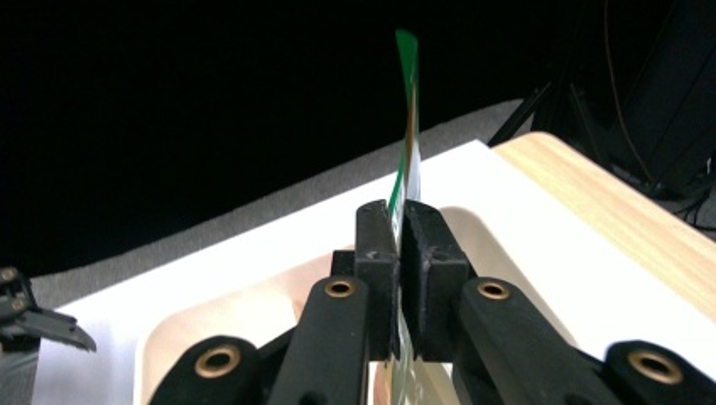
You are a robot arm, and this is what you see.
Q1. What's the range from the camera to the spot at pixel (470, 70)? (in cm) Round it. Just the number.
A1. 126

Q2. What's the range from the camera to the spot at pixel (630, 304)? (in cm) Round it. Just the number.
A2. 29

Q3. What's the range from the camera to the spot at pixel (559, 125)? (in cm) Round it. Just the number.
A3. 129

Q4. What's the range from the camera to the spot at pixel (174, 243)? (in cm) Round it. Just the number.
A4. 117

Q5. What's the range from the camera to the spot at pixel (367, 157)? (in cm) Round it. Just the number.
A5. 134

